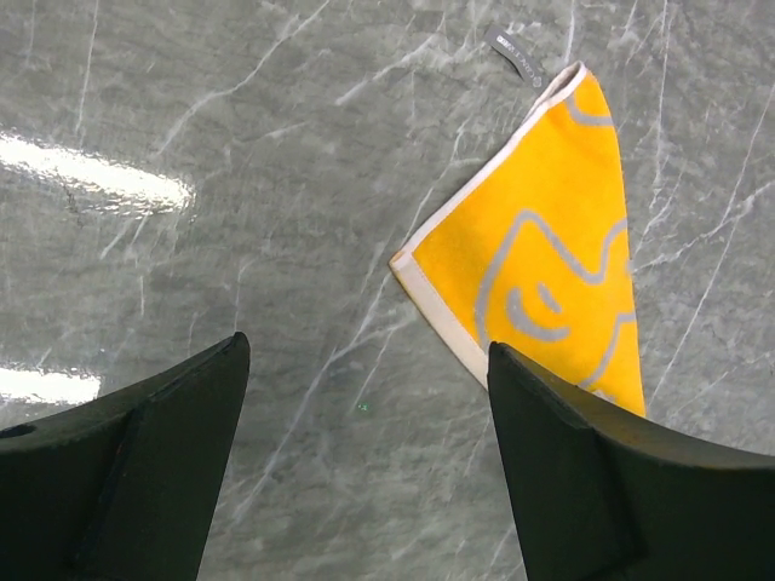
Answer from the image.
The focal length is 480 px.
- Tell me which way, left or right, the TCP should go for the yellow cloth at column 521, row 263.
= right
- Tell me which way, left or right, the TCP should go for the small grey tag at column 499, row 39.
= right
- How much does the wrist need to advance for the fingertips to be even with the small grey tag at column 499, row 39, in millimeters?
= 254
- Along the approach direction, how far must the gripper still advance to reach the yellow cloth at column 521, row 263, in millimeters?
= 137
